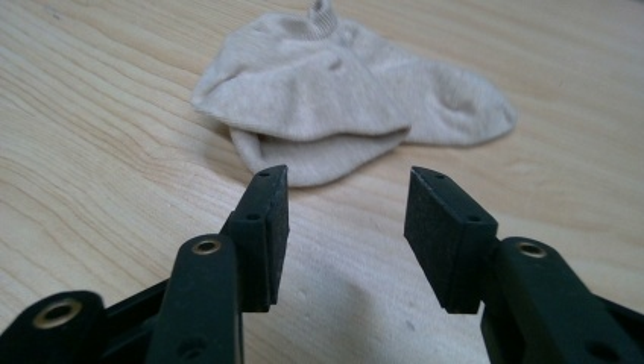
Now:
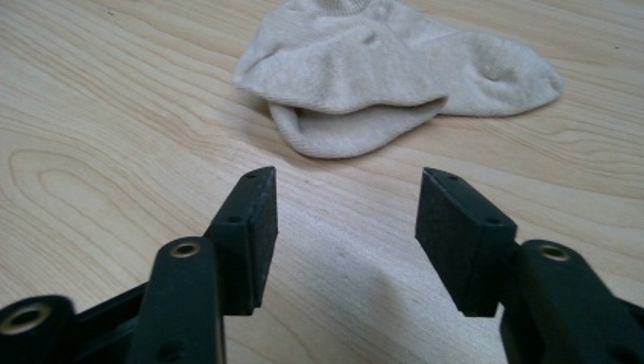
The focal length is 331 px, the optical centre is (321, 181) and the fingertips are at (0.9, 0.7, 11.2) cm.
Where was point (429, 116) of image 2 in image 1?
[392, 144]
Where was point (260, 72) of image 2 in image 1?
[221, 95]
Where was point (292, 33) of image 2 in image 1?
[256, 55]
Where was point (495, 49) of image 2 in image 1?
[455, 79]
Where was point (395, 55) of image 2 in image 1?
[360, 83]
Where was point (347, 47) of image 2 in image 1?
[312, 73]
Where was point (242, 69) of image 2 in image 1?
[202, 90]
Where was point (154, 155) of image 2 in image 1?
[100, 179]
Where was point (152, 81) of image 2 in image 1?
[102, 95]
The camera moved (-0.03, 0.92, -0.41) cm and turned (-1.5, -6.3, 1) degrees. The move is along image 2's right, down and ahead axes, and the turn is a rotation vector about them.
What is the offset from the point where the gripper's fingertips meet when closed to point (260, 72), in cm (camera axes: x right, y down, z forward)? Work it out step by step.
Same point in image 1: (221, 95)
Lens distortion: small
With the camera's turn undone = (221, 95) rotated by (1.5, 6.3, -1) degrees = (258, 90)
Shift in y = 90 - 72 = 18 px
Pixels from centre = 90 - 181 = -91 px
Depth = (focal length × move down - pixels from centre × move ahead) / shift = (331 × 0.92 - (-91) × (-0.41)) / 18 = (304.52 - 37.31) / 18 = 267.21 / 18 = 14.8 cm
Right of the camera = (x - centre x) × depth / focal length = (260 - 321) × 14.8 / 331 = -2.7 cm
Down from the camera = (y - centre y) × depth / focal length = (72 - 181) × 14.8 / 331 = -4.9 cm
From the fingertips = (right, down, depth) - fingertips = (-2.7, -4.9, 14.8) - (0.9, 0.7, 11.2) = (-3.6, -5.6, 3.6) cm
Is that point where the fingertips would close? no
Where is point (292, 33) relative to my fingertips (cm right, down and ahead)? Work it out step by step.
Same point in image 1: (256, 55)
Lens distortion: small
With the camera's turn undone = (256, 55) rotated by (1.5, 6.3, -1) degrees = (290, 48)
Shift in y = 48 - 33 = 15 px
Pixels from centre = 48 - 181 = -133 px
Depth = (focal length × move down - pixels from centre × move ahead) / shift = (331 × 0.92 - (-133) × (-0.41)) / 15 = (304.52 - 54.53) / 15 = 249.99 / 15 = 16.7 cm
Right of the camera = (x - centre x) × depth / focal length = (292 - 321) × 16.7 / 331 = -1.5 cm
Down from the camera = (y - centre y) × depth / focal length = (33 - 181) × 16.7 / 331 = -7.5 cm
From the fingertips = (right, down, depth) - fingertips = (-1.5, -7.5, 16.7) - (0.9, 0.7, 11.2) = (-2.4, -8.2, 5.5) cm
Is that point where the fingertips would close? no
